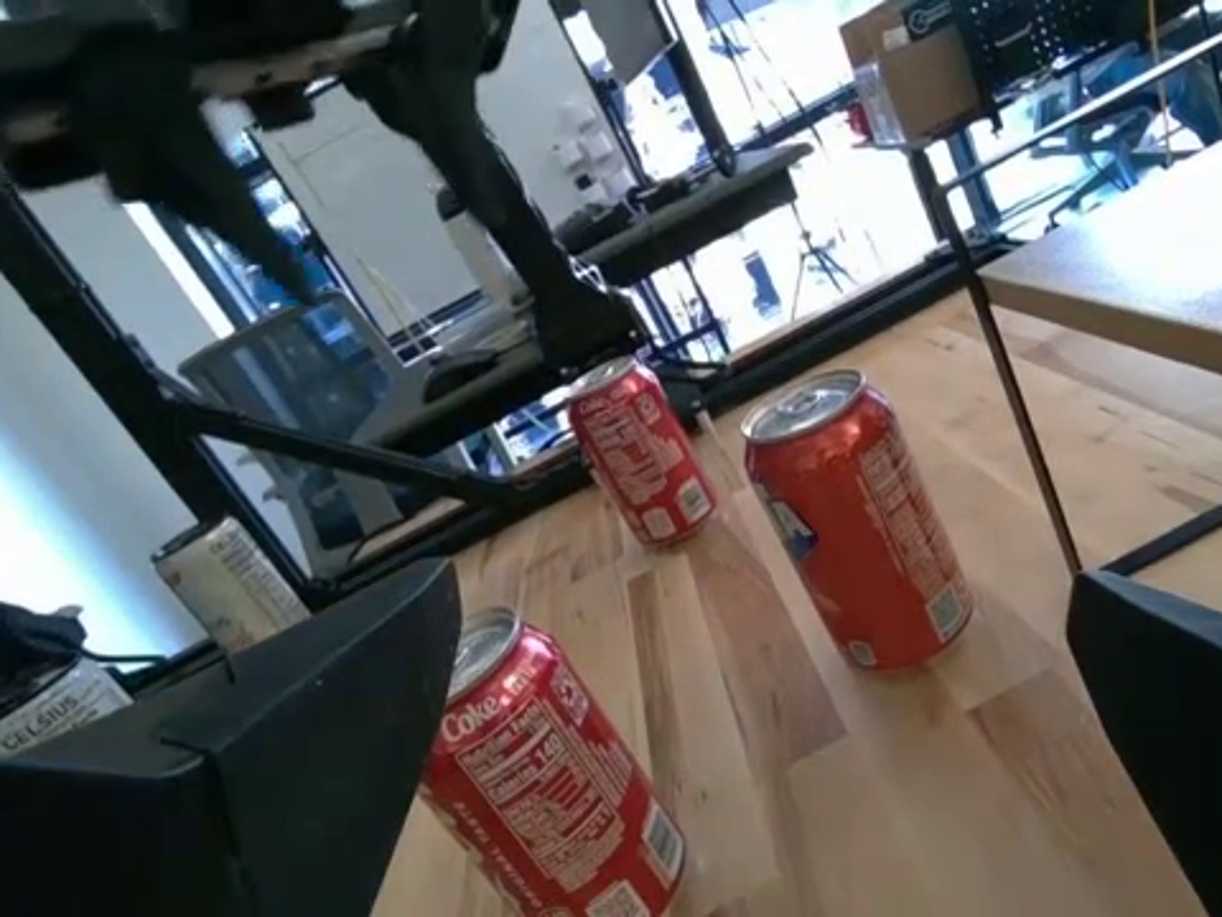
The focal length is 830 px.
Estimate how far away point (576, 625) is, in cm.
53.9
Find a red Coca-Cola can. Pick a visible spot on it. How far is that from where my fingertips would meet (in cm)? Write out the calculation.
Where the fingertips would meet: at (788, 603), depth ≈ 10.9 cm
Red Coca-Cola can: at (833, 475), depth ≈ 32.0 cm
Forward = object depth - fingertip depth = 32.0 - 10.9 = 21.1 cm
Right of the fingertips ≈ 3.8 cm
Down from the fingertips ≈ -1.3 cm
Total distance = √(forward² + right² + down²) = √(21.1² + 3.8² + (-1.3)²) = 21.5 cm
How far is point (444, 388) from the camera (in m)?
1.199
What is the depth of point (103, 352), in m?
0.636
